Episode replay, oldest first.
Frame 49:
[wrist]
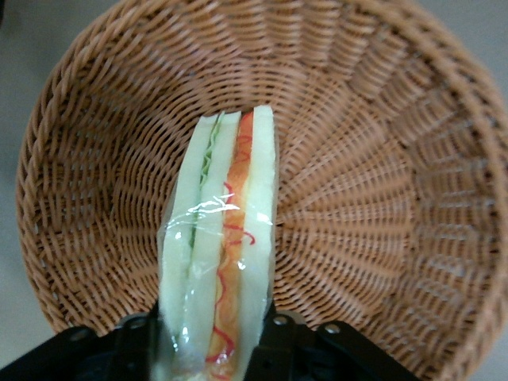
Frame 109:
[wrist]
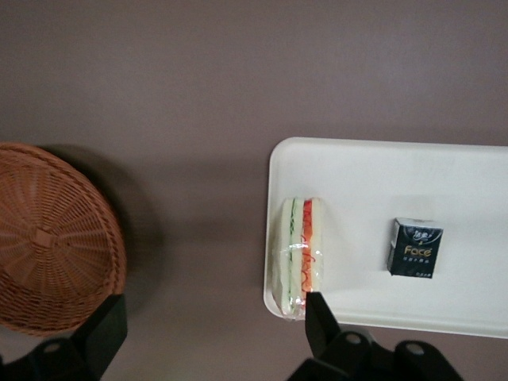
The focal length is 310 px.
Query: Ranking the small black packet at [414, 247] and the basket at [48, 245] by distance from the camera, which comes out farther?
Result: the basket
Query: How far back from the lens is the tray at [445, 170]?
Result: 15.3 in
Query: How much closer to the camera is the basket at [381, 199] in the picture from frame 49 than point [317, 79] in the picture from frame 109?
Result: 7.1 in
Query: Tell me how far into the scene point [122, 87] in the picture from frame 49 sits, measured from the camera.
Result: 7.7 in
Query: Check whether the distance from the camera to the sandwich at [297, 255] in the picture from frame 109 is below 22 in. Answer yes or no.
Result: yes
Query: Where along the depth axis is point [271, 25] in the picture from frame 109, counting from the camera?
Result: 14.5 in
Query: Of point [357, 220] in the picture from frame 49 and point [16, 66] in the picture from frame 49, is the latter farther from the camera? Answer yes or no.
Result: yes
